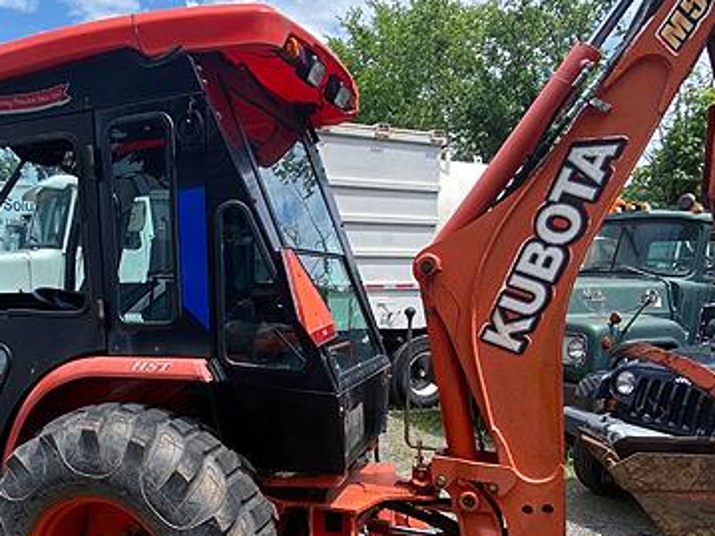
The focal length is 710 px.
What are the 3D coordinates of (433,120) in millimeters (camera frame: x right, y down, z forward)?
(2204, -4540, 24881)

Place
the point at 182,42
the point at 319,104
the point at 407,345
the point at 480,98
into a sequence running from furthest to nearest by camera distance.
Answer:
the point at 480,98, the point at 407,345, the point at 319,104, the point at 182,42

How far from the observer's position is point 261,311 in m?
2.62

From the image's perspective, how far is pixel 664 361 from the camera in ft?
11.2

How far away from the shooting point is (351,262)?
361 cm

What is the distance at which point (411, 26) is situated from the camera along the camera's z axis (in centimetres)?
2634

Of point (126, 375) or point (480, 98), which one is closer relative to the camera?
point (126, 375)

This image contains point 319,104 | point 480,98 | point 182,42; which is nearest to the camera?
point 182,42

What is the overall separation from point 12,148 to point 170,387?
121 centimetres

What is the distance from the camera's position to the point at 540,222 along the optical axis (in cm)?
272

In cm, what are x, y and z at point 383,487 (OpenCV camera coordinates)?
(11, 93, 296)

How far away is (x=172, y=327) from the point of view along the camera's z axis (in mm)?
2653

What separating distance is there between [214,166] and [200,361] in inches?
28.0

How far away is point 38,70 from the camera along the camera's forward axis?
278 cm

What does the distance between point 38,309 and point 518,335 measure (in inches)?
74.3

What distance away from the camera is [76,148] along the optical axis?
2757 millimetres

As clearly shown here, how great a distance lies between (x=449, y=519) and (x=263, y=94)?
1.96 m

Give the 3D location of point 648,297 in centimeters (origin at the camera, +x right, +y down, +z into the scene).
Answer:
(295, 39, 808)

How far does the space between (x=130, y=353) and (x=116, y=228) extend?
492mm

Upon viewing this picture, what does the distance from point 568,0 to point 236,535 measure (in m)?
23.9

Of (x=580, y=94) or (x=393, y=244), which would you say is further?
(x=393, y=244)

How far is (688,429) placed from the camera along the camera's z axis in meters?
4.76
